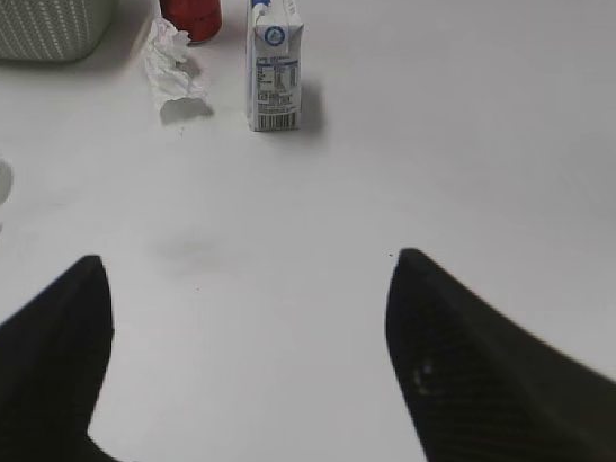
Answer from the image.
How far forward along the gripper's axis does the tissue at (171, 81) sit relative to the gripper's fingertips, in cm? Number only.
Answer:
35.7
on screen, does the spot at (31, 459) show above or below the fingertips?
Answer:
below
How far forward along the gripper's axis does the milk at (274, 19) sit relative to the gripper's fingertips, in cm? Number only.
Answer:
29.6
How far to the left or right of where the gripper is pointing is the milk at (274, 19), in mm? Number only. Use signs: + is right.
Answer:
+21
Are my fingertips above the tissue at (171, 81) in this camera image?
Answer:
no
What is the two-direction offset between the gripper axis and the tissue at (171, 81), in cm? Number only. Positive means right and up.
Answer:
[-6.1, -4.1]
